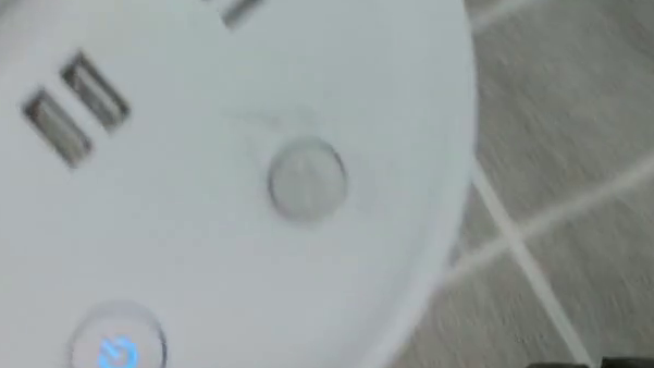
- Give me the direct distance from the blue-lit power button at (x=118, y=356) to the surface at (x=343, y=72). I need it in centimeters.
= 6.0
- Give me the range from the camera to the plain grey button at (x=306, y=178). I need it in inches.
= 6.4
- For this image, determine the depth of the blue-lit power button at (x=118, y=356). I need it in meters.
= 0.159
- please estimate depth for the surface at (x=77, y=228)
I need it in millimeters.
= 159
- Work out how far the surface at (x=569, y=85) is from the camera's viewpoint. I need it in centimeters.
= 19.7
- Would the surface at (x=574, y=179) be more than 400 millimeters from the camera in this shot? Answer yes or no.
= No.
